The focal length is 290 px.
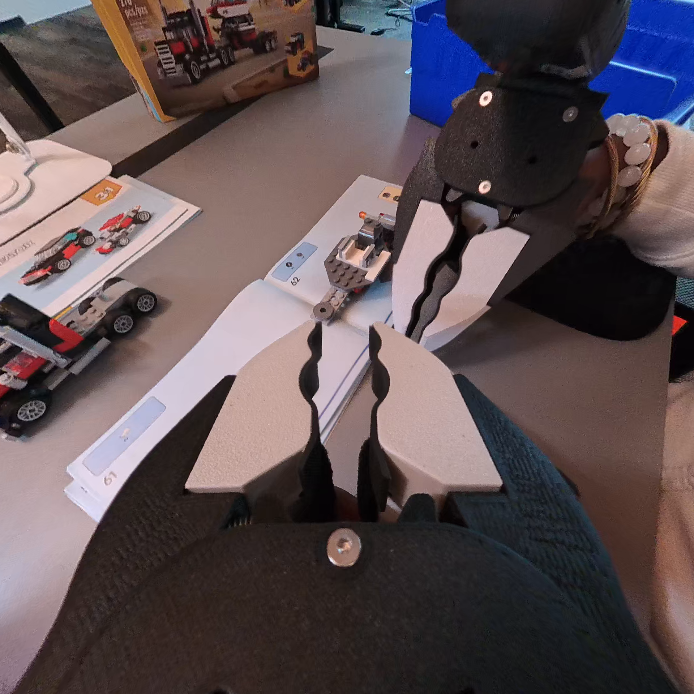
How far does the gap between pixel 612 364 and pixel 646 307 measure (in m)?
0.05

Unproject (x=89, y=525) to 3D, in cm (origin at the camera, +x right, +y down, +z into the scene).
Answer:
(-15.6, 10.8, 17.6)

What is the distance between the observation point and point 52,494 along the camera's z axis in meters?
0.18

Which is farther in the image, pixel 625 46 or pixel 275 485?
pixel 625 46

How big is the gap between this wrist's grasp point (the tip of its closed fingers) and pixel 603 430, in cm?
19.5

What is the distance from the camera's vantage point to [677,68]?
34.8 centimetres

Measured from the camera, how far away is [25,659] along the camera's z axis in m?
0.15

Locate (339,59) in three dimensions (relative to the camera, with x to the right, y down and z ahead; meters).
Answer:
(-0.014, -0.515, 0.521)

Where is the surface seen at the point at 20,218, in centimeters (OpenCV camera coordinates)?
(-35.3, -13.9, 31.4)

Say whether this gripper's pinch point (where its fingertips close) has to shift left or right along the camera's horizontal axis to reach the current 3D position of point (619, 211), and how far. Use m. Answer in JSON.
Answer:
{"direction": "right", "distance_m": 0.172}

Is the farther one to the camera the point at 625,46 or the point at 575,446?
the point at 625,46

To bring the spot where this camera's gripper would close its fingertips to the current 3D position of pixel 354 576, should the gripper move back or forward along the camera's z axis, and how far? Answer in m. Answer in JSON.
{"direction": "back", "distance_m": 0.098}

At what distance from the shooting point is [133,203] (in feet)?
1.06

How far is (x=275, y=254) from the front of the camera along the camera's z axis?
287mm

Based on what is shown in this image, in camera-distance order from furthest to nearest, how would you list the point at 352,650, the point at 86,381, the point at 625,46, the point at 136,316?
the point at 625,46 → the point at 136,316 → the point at 86,381 → the point at 352,650

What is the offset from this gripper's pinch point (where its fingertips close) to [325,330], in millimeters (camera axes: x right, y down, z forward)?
(-16, -3, 89)

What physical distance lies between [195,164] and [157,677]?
0.46 meters

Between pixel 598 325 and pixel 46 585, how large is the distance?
15.68 inches

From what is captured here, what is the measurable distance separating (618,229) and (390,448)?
0.794 feet

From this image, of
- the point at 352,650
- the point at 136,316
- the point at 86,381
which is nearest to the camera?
the point at 352,650

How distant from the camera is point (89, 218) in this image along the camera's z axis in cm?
31.4

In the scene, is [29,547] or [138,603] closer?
[138,603]

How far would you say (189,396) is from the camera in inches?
8.48

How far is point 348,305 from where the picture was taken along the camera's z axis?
0.826ft

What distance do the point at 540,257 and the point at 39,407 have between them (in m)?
0.33

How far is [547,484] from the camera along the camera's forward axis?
0.06m
